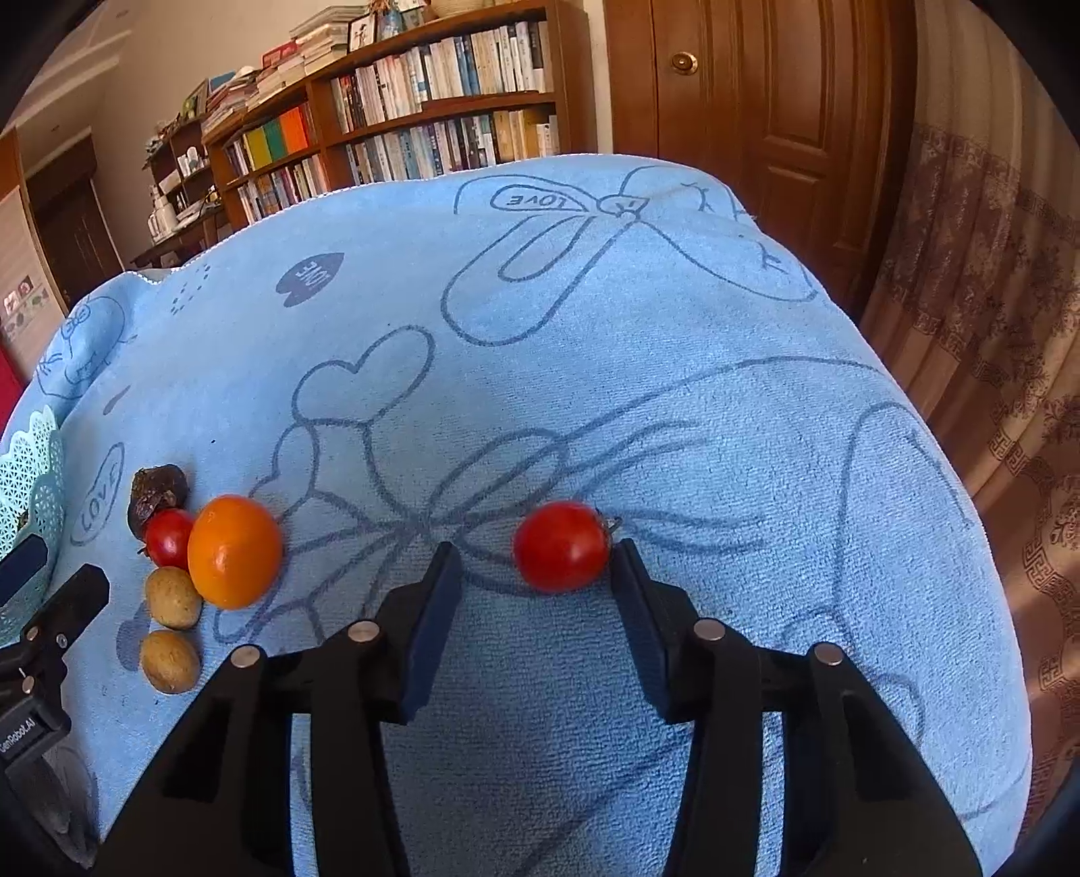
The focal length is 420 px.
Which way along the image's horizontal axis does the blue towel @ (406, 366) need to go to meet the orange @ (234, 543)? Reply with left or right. Left
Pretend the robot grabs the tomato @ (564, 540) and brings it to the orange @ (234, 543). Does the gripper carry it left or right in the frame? Left
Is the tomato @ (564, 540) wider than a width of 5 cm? No
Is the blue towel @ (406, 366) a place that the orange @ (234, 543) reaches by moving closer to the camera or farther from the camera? Farther
